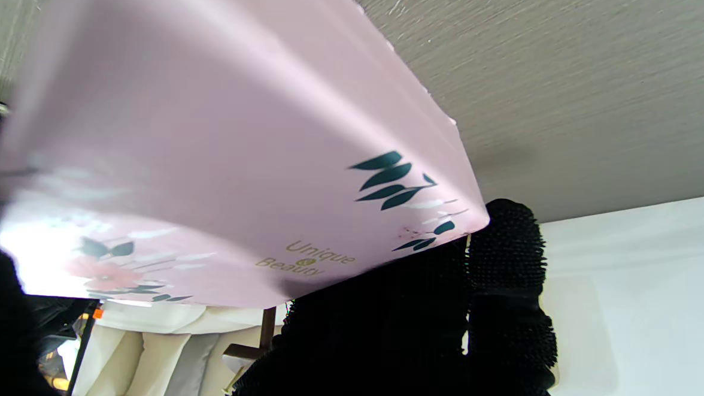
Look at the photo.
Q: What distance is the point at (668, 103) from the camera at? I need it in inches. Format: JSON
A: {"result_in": 8.5}
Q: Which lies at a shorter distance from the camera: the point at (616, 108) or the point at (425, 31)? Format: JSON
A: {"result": "point at (425, 31)"}
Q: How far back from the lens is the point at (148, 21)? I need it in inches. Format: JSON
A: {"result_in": 1.4}
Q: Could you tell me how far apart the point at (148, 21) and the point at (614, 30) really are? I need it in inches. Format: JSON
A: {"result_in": 8.1}
